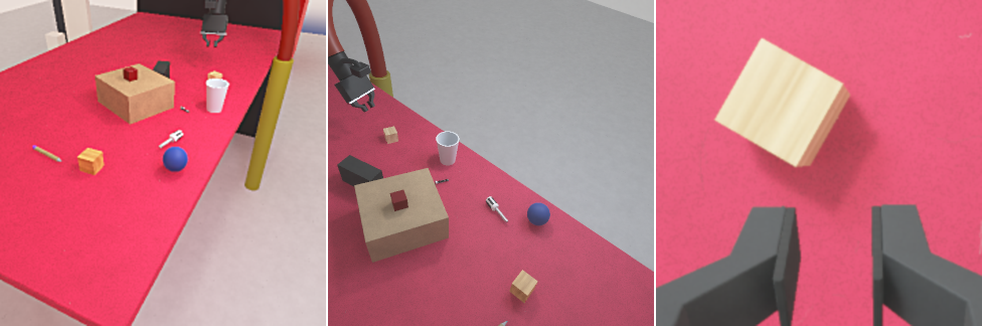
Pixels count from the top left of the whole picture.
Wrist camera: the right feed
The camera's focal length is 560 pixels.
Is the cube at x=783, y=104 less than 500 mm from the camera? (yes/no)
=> yes
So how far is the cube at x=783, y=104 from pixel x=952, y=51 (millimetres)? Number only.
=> 88
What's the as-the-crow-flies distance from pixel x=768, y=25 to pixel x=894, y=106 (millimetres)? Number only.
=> 73
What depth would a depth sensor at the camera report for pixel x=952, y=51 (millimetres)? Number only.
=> 263
